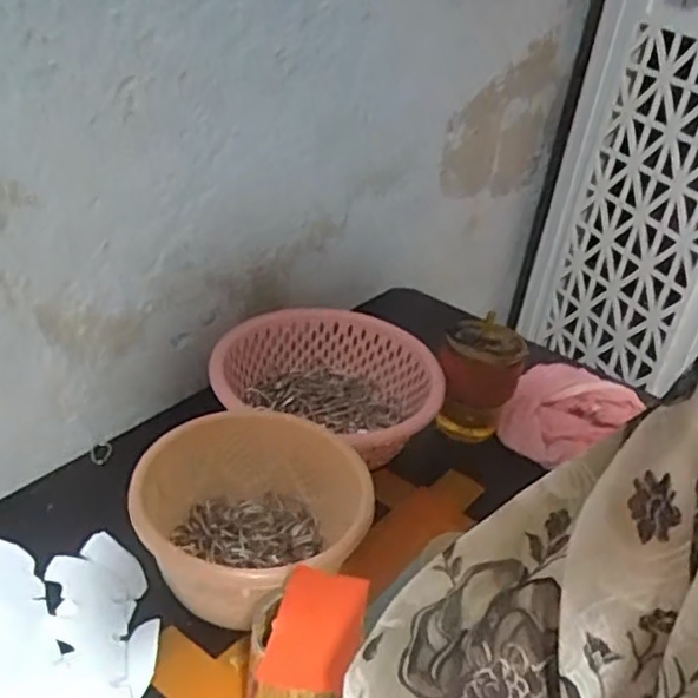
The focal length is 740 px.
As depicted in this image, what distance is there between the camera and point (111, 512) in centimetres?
65.9

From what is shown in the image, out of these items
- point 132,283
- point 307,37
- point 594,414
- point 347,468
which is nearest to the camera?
point 347,468

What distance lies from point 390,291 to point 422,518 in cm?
40.5

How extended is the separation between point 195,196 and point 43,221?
161 mm

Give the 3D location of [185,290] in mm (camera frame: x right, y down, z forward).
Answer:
(-158, -56, 716)

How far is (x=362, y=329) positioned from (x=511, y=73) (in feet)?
1.683

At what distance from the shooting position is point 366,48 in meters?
0.791

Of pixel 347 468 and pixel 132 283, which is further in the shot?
pixel 132 283

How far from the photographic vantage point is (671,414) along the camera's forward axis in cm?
29.9

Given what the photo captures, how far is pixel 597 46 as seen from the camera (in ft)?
3.567

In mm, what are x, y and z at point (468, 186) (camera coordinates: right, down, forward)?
(179, -242, 1107)

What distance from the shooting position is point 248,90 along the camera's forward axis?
0.681 metres

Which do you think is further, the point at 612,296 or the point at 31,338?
the point at 612,296

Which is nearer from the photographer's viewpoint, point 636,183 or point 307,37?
point 307,37

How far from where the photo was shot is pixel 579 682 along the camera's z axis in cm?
30.7

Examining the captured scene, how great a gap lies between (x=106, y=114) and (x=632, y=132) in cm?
76.7

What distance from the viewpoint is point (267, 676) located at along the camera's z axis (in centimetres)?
40.8

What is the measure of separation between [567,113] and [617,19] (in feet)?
0.674

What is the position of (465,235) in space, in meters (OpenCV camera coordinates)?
(0.182, -0.178, 1.161)

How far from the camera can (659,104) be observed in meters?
0.998

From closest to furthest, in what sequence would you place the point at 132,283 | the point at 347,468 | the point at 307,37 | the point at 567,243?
the point at 347,468, the point at 132,283, the point at 307,37, the point at 567,243

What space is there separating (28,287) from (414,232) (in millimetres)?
585

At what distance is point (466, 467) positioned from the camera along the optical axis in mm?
749
